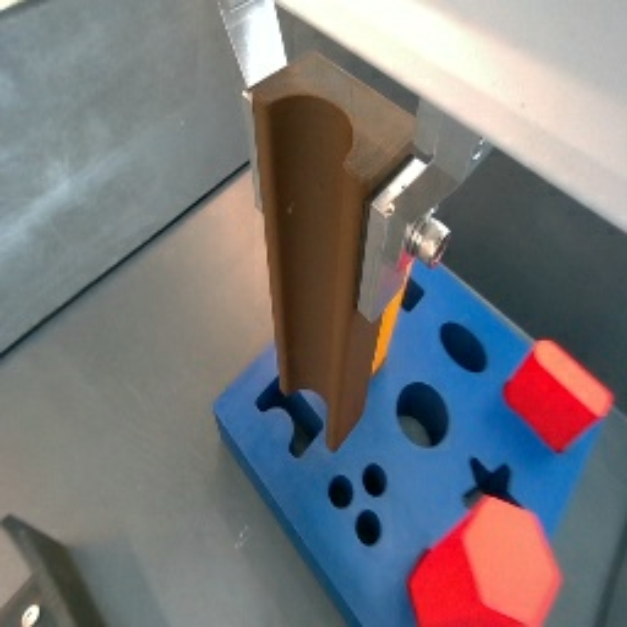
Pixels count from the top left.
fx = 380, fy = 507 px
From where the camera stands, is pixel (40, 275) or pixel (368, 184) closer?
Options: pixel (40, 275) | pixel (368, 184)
pixel (368, 184)

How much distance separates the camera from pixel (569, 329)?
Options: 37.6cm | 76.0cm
37.6cm

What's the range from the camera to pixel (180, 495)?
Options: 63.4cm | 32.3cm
32.3cm

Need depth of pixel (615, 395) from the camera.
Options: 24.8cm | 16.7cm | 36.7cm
36.7cm

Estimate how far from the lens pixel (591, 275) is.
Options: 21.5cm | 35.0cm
35.0cm

